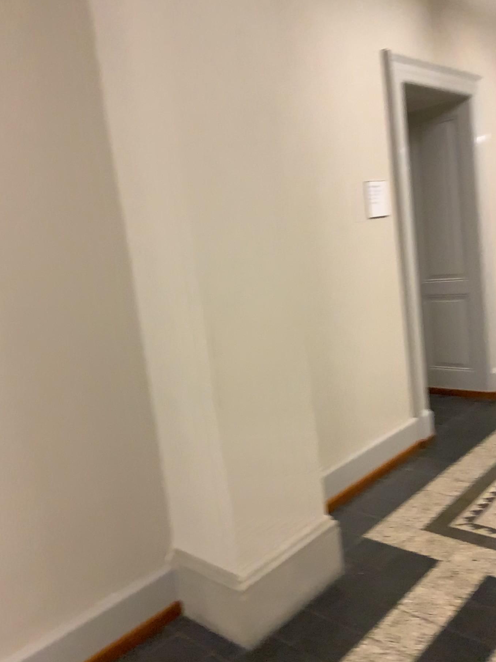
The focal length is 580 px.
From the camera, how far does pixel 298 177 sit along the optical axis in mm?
2290

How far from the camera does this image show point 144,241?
2198 mm

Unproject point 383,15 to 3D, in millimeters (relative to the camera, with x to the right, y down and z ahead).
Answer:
(792, -1845, 3403)

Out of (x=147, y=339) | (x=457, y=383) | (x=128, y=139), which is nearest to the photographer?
(x=128, y=139)

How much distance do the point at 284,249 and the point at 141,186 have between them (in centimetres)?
58

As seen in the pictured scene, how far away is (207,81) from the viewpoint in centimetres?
194

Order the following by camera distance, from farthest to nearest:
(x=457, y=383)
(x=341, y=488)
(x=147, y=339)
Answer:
1. (x=457, y=383)
2. (x=341, y=488)
3. (x=147, y=339)

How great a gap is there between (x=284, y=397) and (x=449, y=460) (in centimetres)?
174

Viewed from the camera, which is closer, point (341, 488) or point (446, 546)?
point (446, 546)

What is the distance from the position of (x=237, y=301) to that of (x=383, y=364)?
5.48 ft

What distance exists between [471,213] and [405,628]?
10.8 feet

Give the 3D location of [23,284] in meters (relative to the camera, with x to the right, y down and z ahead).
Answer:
(-0.74, -0.15, 1.91)

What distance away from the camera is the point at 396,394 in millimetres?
3608

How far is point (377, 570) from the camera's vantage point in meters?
2.51

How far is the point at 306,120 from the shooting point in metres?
2.90

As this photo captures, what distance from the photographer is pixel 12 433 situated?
1895 mm

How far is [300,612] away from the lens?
7.49 feet

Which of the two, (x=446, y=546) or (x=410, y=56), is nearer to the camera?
(x=446, y=546)

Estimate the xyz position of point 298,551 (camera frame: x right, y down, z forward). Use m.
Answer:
(0.20, 0.87, 2.30)

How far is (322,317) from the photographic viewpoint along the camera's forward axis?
281 cm

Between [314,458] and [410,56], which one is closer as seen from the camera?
[314,458]

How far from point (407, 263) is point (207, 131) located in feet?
6.69

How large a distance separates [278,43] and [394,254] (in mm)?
1665
